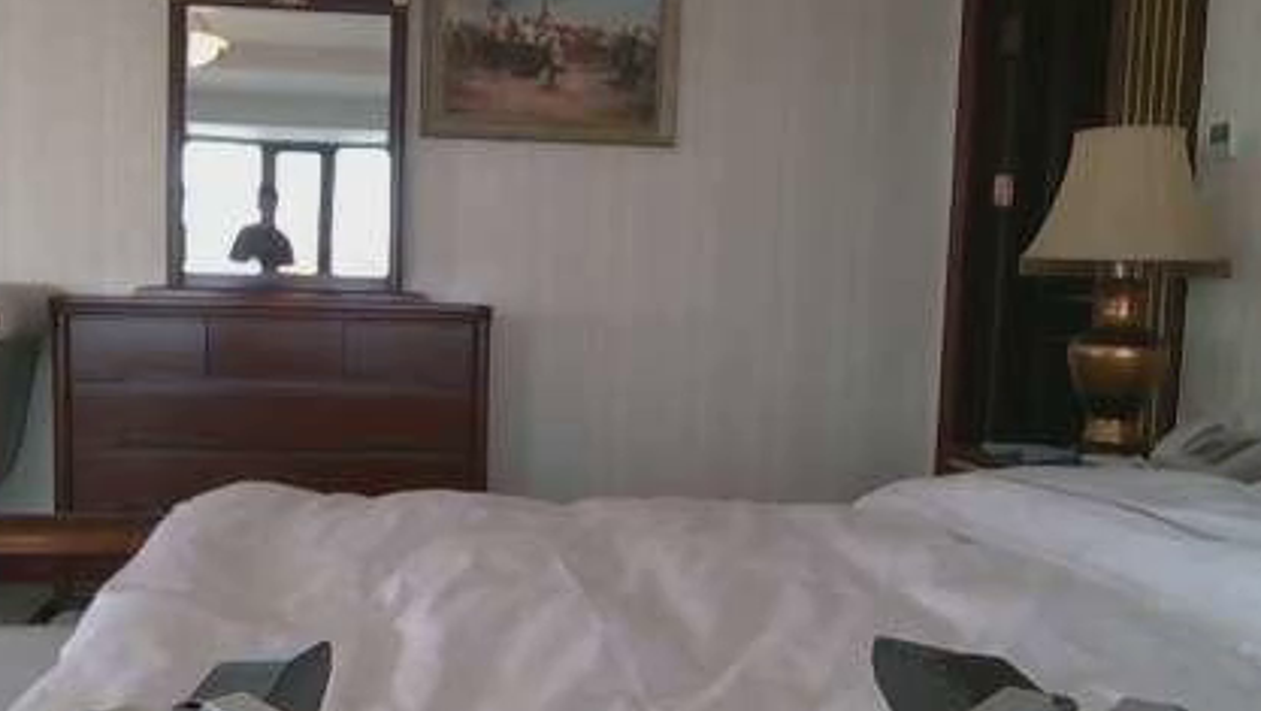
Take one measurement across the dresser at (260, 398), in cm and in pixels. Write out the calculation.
True span ≈ 113.0 cm
Opposite edges: (57, 402), (486, 395)
Span in pixels = sqrt((486 - 57)^2 + (402 - 395)^2) = 429 px
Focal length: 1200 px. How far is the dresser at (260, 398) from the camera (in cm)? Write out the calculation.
Depth = focal length * true span / span in pixels = 1200 * 113.0 / 429 = 316.1 cm
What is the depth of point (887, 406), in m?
3.99
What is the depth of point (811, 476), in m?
3.97
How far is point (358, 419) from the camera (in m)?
3.24
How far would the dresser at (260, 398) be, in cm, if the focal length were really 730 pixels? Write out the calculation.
Depth = focal length * true span / span in pixels = 730 * 113.0 / 429 = 192.3 cm
